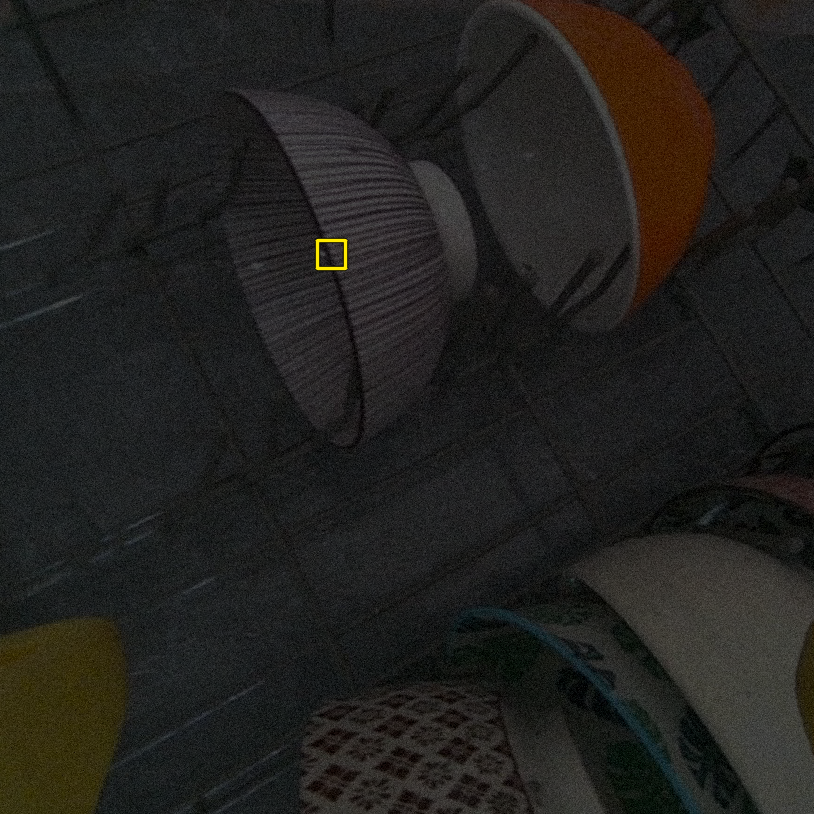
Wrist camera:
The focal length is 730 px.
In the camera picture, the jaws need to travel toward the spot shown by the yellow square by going up.
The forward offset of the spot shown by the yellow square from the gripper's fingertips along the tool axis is 10.5 cm.
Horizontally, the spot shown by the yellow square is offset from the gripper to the left.
